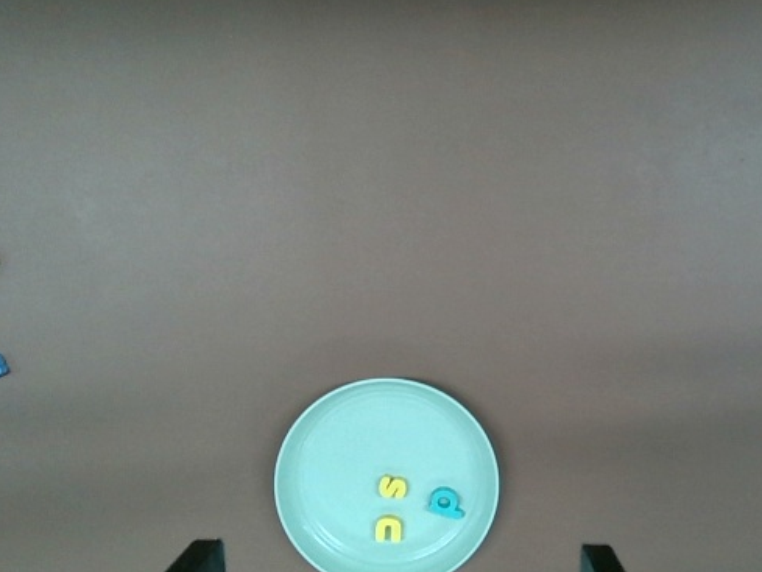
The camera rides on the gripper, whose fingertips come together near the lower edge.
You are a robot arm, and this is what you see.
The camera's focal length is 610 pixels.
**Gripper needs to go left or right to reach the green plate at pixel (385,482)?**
Left

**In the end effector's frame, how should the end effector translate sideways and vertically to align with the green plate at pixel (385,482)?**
42 millimetres left and 116 millimetres down

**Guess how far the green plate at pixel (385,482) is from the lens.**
549 millimetres

